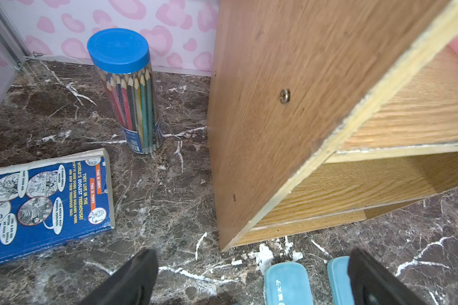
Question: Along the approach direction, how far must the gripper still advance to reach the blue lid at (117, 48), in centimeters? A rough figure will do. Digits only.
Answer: 21

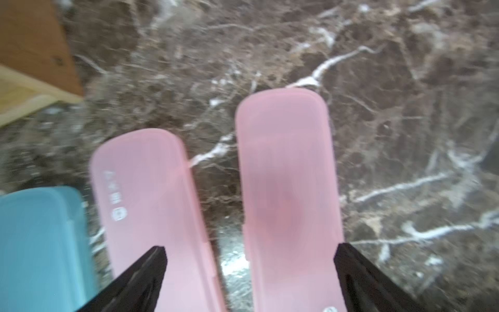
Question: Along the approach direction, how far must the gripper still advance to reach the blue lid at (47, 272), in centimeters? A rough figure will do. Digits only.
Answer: 2

